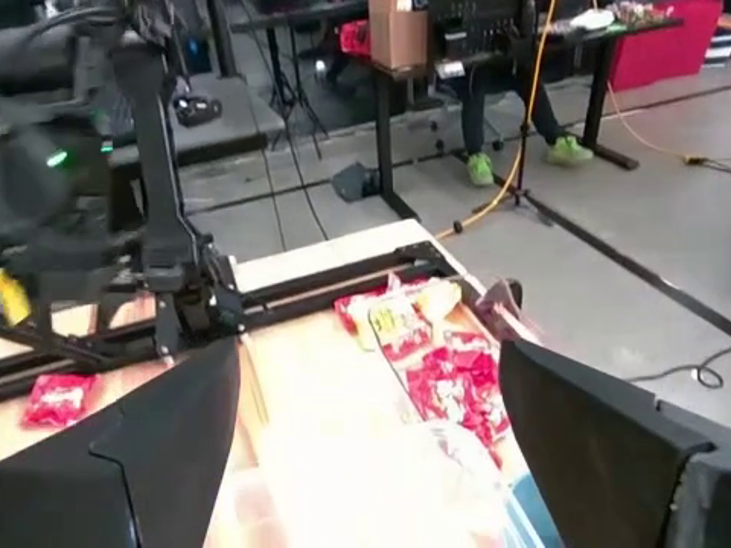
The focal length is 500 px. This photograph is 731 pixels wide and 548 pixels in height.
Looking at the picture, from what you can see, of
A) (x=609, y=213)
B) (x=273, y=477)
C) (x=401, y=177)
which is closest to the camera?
(x=273, y=477)

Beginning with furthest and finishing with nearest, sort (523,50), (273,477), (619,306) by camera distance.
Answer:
(523,50), (619,306), (273,477)

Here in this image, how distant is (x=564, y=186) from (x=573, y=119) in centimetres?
94.8

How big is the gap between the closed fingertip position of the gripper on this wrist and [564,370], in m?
0.04

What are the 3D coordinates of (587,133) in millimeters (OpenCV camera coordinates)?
(1357, -869, 3131)

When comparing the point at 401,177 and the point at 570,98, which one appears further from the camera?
the point at 570,98

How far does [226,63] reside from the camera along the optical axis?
1432mm

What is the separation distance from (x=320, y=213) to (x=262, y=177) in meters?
0.72

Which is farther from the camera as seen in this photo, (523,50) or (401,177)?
(401,177)

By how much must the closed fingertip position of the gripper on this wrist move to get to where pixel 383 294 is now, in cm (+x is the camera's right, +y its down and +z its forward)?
(2.1, 1.1, 60.6)

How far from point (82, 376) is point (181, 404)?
0.67 metres

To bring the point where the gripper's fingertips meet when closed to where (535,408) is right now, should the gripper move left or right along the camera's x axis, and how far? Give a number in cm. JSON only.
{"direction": "right", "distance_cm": 2.9}

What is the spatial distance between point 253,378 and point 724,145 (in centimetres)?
344.0

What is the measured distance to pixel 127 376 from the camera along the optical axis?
634mm

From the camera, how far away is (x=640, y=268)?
215.8 cm

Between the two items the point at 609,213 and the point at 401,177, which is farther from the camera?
the point at 401,177

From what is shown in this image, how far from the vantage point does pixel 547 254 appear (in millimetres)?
2297

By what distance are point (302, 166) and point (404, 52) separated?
51.59 inches

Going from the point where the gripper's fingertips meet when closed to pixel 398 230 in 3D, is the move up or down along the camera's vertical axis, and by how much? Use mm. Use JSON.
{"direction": "up", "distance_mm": 96}

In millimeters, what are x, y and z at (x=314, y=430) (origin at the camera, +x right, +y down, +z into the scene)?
(-58, 176, 552)

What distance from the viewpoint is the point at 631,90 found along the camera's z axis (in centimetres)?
395.1

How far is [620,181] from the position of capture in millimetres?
2815

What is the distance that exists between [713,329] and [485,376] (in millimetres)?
1675

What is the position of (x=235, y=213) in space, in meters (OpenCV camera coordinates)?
(-0.762, -0.350, 2.824)

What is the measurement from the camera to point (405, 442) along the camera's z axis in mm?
362

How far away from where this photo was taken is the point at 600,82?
2984mm

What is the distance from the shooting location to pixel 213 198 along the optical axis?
3.02 m
